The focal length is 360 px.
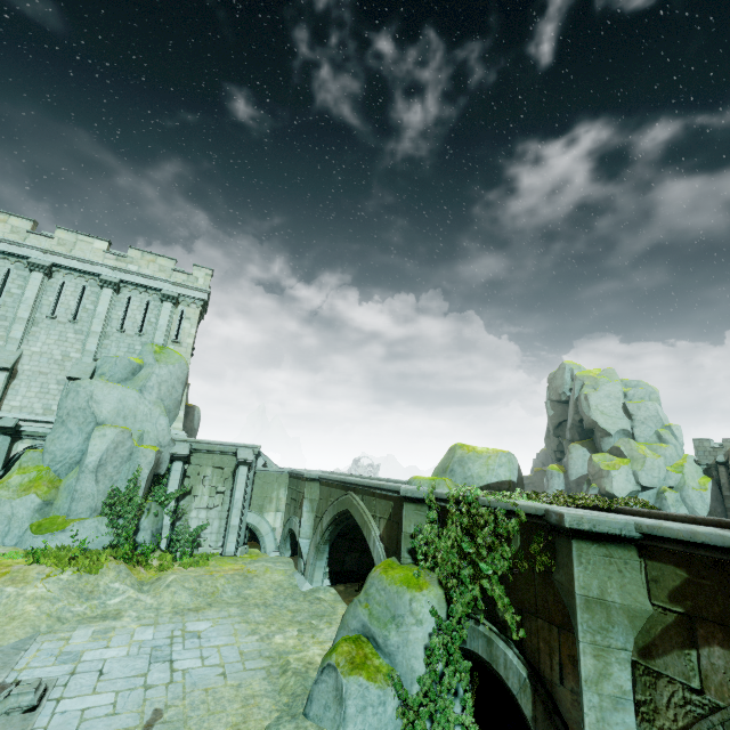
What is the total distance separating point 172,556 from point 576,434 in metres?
40.8

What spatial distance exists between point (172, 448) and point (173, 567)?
19.1 feet

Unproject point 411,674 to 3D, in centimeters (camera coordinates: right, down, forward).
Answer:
(98, 655, 772)

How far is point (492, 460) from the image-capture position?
1365 centimetres

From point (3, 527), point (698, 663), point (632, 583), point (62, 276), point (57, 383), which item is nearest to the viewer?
point (698, 663)

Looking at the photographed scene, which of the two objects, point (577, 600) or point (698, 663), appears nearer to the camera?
point (698, 663)

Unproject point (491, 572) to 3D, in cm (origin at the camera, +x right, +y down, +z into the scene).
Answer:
(263, 432, 762)

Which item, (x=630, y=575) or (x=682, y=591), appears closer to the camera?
(x=682, y=591)

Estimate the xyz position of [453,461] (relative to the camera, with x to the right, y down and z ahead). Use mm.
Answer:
(3430, 3740, 14164)

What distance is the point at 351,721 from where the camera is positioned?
24.1 ft

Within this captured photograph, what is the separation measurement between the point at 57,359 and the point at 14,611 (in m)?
12.5

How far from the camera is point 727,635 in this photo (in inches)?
177

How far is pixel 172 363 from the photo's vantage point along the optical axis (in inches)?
827

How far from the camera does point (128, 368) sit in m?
19.8

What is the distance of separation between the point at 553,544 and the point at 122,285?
24.5 metres

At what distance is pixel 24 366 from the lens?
61.2 feet

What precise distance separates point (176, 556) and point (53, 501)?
252 inches

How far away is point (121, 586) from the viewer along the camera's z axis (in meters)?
13.9

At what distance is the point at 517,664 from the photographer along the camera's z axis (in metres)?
6.76

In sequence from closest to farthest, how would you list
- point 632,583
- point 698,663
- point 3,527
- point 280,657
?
point 698,663 → point 632,583 → point 280,657 → point 3,527

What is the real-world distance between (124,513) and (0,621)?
20.5 feet

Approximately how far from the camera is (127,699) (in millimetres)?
8281

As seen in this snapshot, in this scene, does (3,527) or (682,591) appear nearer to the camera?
(682,591)
